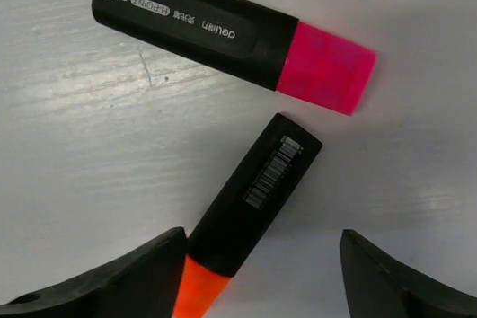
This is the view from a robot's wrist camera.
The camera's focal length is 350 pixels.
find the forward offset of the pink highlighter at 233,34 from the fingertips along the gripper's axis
4.3 cm
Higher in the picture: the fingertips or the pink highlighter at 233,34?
the pink highlighter at 233,34
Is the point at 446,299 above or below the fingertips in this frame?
below
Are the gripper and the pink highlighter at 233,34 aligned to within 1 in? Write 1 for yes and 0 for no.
0
